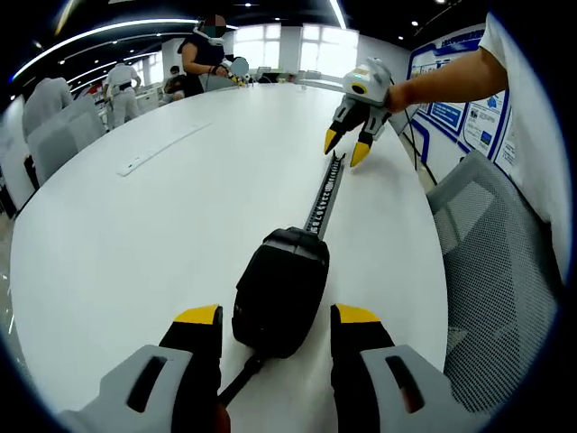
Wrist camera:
(1) What's the distance to the case at (280, 289) from the camera position in inches? Reply in plain English.
Solution: Close to 3.5 inches.
(2) Could you tell me how far apart the table at (216, 144) and point (151, 337) really are in inches? Reply in plain English.
Solution: Close to 14.9 inches.
(3) For point (441, 202) and point (192, 221), which is farther from the camera? Reply in plain English.
Solution: Point (441, 202) is deeper.
(4) From this vantage point, how far off is the table at (216, 144) in inches? Reply in plain English.
Solution: Maybe 14.8 inches.
(5) How far from point (192, 221) is the case at (280, 289) in inches? Reply in plain English.
Solution: That's roughly 6.9 inches.
(6) Camera-wise, point (188, 100) or point (234, 314), which is closer? Reply in plain English.
Solution: Point (234, 314) is in front.
